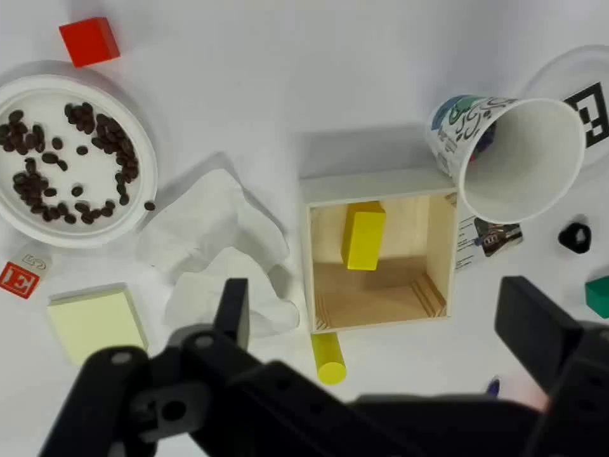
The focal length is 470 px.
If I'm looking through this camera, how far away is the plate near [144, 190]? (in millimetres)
412
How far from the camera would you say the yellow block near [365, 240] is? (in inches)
16.9
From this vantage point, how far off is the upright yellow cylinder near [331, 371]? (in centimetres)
45.9
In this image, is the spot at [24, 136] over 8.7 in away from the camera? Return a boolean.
true
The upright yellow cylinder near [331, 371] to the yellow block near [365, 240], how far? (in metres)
0.137
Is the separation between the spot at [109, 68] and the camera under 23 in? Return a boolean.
true
